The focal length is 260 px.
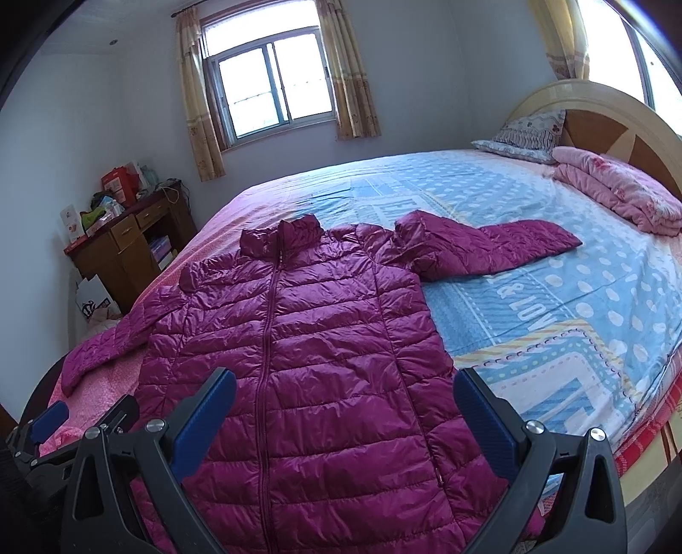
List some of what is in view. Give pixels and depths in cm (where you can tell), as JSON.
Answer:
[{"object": "folded pink quilt", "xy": [618, 192]}, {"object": "pillow", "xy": [529, 132], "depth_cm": 100.8}, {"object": "bed", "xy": [554, 298], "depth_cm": 27.6}]

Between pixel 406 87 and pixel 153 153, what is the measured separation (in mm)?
2344

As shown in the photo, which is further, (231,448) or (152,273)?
(152,273)

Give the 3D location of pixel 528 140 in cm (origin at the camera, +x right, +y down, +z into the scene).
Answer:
(101.8, -84.3, 100.9)

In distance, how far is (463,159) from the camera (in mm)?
1056

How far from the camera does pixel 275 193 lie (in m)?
1.04

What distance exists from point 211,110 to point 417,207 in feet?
7.04

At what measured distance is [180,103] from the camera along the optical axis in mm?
1534

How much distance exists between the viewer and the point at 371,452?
0.19 metres

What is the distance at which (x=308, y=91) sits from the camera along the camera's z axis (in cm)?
173.9

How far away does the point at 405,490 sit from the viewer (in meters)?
0.16

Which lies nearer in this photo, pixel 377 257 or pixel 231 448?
pixel 231 448

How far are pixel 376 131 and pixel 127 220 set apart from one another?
1.99m

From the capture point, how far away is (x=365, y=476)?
6.70 inches

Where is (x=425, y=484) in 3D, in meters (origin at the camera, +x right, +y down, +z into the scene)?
(0.062, 0.146, 0.156)

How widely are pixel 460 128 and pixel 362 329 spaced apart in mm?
2404

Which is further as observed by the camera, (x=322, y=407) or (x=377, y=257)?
(x=377, y=257)

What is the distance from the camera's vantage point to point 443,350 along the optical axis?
257mm
